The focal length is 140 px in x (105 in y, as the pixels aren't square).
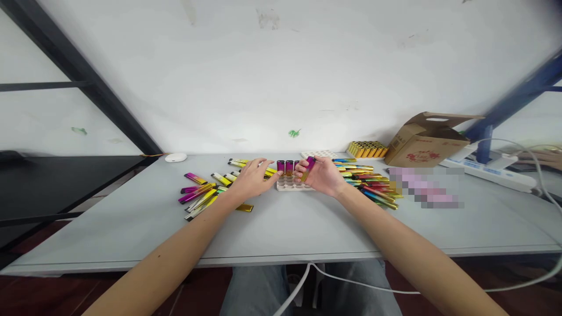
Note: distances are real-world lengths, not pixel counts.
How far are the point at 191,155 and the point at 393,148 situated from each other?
2.384 feet

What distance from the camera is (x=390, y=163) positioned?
475mm

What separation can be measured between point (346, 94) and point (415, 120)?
234 mm

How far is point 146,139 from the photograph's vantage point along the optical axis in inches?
18.57

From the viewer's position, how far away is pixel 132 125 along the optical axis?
437 mm

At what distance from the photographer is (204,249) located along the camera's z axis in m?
0.228

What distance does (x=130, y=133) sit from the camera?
1.470 feet

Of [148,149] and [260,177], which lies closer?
[260,177]

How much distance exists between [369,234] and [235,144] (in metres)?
0.490

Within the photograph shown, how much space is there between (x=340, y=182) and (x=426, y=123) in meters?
0.402

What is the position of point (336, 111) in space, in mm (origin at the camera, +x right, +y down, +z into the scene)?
(165, -196, 442)

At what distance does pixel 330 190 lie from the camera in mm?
287

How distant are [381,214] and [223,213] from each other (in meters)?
0.275

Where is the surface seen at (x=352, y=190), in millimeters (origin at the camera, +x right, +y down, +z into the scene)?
(132, 81, 268)

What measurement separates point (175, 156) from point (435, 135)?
2.763 ft

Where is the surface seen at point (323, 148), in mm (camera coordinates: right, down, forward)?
(155, -54, 548)

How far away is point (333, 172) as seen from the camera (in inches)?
10.83

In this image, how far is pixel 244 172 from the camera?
316 millimetres

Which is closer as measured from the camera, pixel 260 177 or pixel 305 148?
pixel 260 177

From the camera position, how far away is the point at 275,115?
1.474ft
